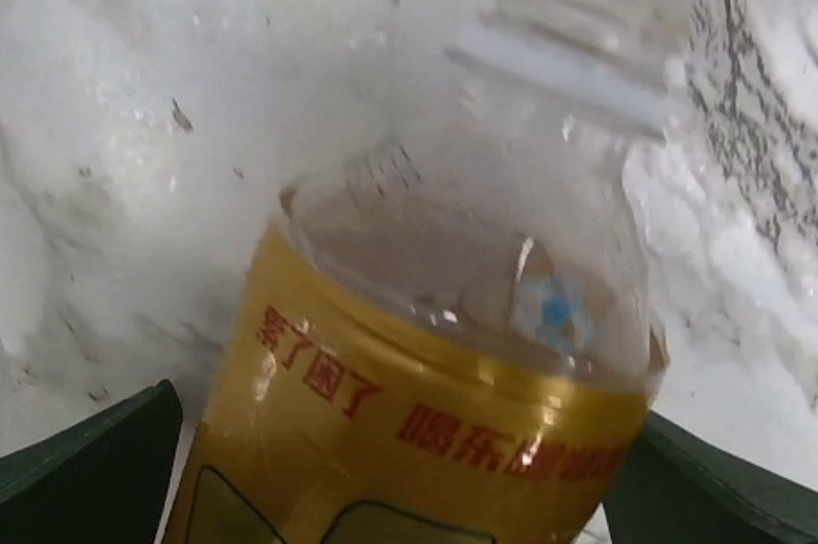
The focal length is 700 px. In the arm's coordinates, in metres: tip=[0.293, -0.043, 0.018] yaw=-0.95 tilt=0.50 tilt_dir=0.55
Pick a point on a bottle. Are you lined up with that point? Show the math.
Bottle: at (409, 505)
Where the gripper would land: (382, 405)
Offset right in the image ~ 0.005 m
Offset up in the image ~ 0.015 m, after correcting for the viewing angle (in raw pixels, the point is below the landing spot)
Image right, in the arm's axes = (cos(yaw), sin(yaw)) = (cos(-0.95), sin(-0.95)) = (0.582, -0.813)
Image up, in the arm's axes = (-sin(yaw), cos(yaw)) = (0.813, 0.582)
Move = offset right * image right + offset up * image up = 0.005 * (0.582, -0.813) + 0.015 * (0.813, 0.582) = (0.015, 0.005) m
Goal = tip + move = (0.293, -0.043) + (0.015, 0.005) = (0.308, -0.038) m
Length of the move = sqrt(0.015**2 + 0.005**2) = 0.016 m
Lined up (within 0.02 m)? 0.016 < 0.02, so yes
